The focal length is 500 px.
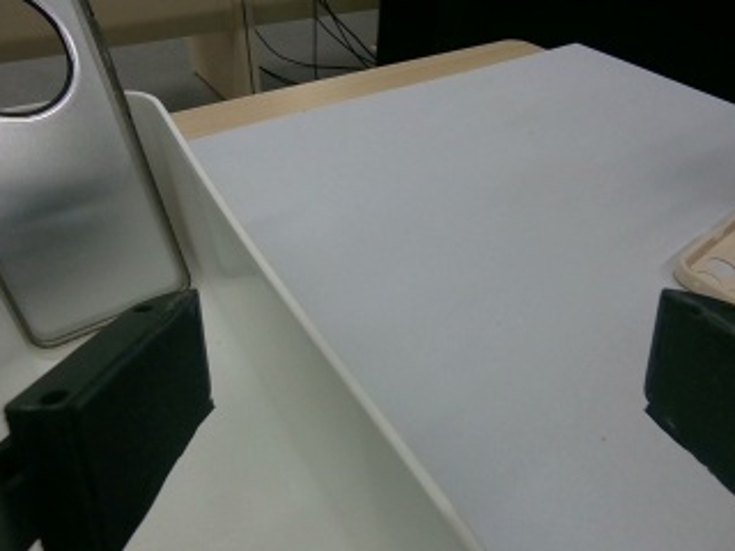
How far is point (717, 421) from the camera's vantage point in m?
0.079

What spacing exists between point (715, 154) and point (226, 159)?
1.371 ft

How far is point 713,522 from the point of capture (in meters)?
0.197

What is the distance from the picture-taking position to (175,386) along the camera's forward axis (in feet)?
0.281

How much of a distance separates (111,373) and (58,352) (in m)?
0.214

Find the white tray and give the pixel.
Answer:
(281,345)

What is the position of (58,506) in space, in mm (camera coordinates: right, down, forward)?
(-38, 29, 63)

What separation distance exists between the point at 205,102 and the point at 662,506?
2.026 meters

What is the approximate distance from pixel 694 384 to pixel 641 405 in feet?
0.588

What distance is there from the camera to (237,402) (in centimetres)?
23.0

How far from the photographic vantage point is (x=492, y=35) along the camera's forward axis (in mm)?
1377

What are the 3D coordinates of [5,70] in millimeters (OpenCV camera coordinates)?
(-1494, -850, 2108)

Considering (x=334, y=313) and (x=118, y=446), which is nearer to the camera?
(x=118, y=446)

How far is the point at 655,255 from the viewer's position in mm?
323

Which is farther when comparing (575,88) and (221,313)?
(575,88)

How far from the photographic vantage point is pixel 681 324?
85 mm

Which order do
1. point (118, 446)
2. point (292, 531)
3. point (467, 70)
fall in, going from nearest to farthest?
point (118, 446) → point (292, 531) → point (467, 70)

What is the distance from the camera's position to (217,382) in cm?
23.8
